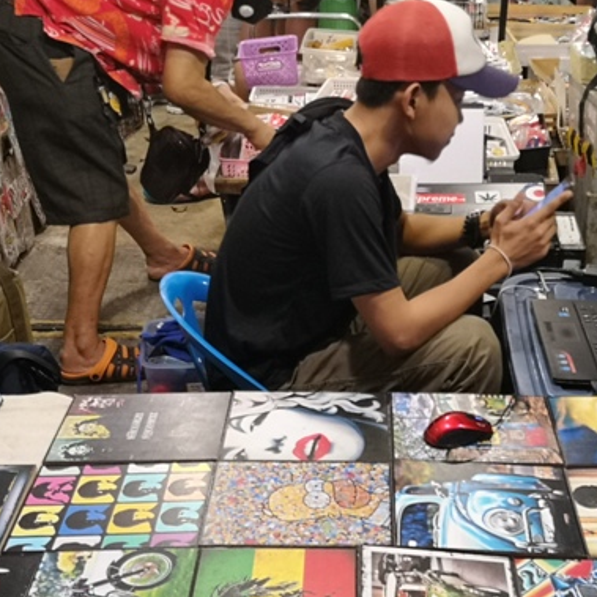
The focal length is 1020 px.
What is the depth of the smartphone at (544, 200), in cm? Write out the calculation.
Opposite edges: (525, 211), (569, 189)
Real span across the view ≈ 9.2 cm
Apparent span = √((569 − 525)² + (211 − 189)²) = 49 px
Distance = focal length × real span ÷ apparent span = 1020 × 9.2 ÷ 49 = 191.5 cm
